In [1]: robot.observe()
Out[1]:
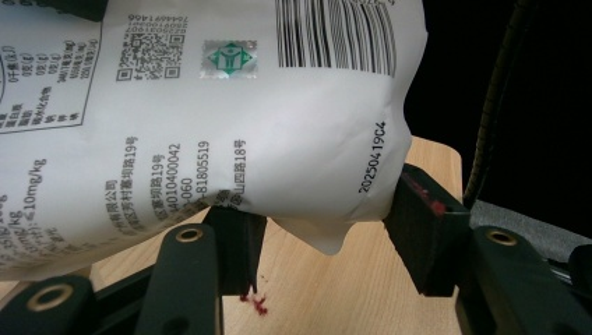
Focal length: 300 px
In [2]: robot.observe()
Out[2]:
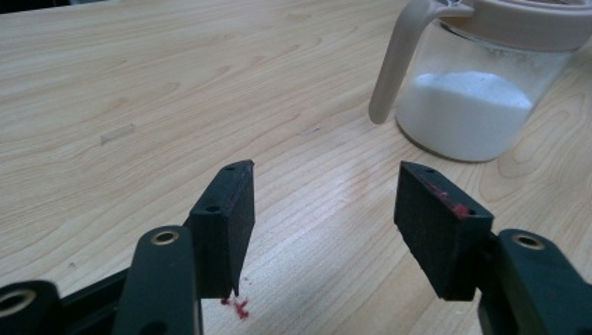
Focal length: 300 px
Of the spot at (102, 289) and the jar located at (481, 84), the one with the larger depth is the jar located at (481, 84).
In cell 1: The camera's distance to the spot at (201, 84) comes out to 7.2 cm.
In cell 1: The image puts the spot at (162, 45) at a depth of 7.4 cm.
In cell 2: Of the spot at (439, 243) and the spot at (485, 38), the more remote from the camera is the spot at (485, 38).
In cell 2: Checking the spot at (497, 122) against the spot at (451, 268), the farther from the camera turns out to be the spot at (497, 122).
